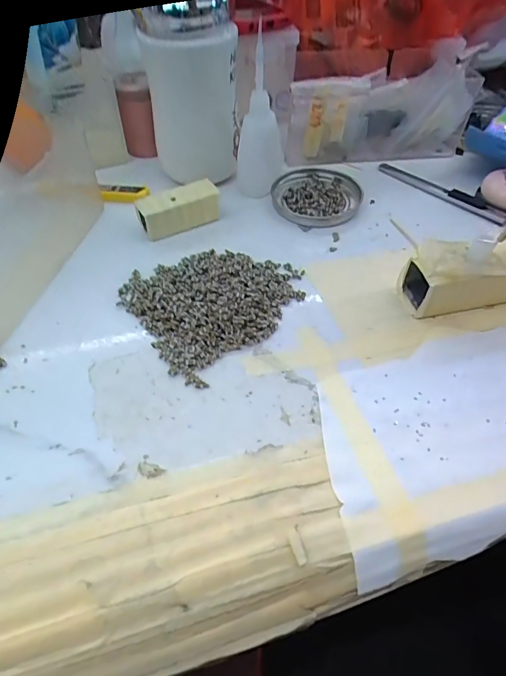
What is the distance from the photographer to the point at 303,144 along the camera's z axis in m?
0.410

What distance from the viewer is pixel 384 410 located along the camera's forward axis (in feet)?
0.808

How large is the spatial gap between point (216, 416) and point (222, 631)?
102mm

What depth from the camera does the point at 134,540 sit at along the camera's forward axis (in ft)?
0.638

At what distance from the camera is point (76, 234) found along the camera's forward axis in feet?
1.121

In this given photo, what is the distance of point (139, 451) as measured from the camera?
0.231 metres

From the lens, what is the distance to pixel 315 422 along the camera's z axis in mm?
241

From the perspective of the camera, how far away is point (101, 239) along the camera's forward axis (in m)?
0.345

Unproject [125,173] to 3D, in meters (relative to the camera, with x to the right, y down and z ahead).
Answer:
(-0.127, -0.164, 0.421)

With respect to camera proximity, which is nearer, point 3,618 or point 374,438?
point 3,618

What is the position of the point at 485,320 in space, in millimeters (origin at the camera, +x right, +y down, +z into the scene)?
(159, -12, 291)

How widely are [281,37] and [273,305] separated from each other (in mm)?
298

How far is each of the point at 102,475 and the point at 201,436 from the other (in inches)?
2.16

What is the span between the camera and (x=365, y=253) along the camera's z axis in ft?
1.106

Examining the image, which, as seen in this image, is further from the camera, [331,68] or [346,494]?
[331,68]

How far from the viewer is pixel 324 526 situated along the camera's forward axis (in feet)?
0.661

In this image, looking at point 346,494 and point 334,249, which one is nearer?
point 346,494

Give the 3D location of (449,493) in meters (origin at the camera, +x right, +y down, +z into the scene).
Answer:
(0.100, 0.078, 0.214)

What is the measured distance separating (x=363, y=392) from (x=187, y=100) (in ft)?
0.873

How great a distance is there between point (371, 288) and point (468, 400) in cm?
10.5

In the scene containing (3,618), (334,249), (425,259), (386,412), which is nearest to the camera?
(3,618)

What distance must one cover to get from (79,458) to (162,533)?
0.216ft

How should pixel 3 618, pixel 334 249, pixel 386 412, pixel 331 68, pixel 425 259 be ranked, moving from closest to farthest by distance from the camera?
pixel 3 618 → pixel 386 412 → pixel 425 259 → pixel 334 249 → pixel 331 68
